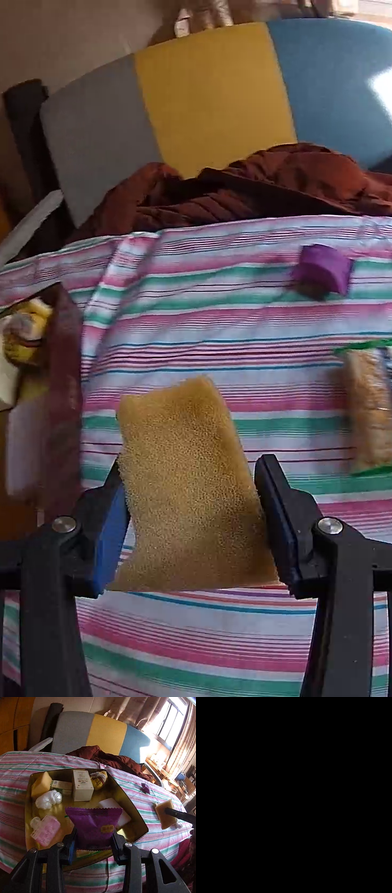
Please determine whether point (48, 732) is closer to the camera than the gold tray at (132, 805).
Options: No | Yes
No
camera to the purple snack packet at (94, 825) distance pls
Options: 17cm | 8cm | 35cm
8cm
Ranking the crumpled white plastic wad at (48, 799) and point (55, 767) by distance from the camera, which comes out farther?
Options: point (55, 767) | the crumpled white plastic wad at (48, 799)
point (55, 767)
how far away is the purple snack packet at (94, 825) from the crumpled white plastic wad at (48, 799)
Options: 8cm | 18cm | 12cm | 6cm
18cm
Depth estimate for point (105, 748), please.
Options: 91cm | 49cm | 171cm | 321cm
91cm
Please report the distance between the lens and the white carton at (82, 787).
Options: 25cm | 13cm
25cm
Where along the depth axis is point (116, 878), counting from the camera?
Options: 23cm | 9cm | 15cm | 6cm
15cm
